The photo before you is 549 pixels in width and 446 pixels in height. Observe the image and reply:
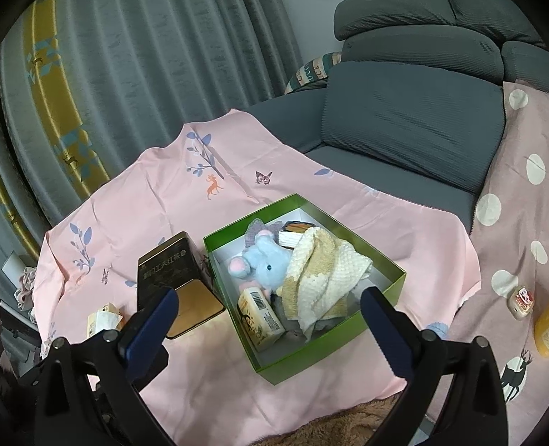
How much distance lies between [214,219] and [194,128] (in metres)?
0.381

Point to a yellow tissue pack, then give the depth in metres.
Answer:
(262, 318), 0.241 metres

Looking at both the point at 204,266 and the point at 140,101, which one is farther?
the point at 140,101

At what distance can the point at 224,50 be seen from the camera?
3.010ft

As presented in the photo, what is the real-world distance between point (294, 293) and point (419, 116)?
57.4 cm

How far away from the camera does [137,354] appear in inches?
2.33

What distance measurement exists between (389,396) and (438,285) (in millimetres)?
182

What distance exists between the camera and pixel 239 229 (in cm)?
40.9

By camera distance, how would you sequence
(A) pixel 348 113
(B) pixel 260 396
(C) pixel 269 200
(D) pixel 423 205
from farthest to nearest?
1. (A) pixel 348 113
2. (C) pixel 269 200
3. (D) pixel 423 205
4. (B) pixel 260 396

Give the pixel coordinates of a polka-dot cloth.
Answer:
(514, 225)

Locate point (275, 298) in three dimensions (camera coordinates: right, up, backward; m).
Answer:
(0.001, -0.104, -0.292)

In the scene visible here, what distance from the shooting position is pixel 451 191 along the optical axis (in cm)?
43.0

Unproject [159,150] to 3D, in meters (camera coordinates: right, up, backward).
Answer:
(-0.415, 0.263, -0.687)

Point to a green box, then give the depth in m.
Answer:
(323, 346), 0.207 m

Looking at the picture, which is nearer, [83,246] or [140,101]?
[83,246]

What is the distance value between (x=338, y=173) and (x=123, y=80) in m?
1.100

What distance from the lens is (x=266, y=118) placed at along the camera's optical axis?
0.786 metres

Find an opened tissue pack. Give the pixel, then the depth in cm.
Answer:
[103, 320], 30.9 cm

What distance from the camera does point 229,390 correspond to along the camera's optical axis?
223 millimetres

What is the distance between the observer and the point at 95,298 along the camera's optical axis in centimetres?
44.7

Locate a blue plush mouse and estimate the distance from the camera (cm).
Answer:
(267, 264), 28.4 cm

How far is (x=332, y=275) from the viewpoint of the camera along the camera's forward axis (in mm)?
247
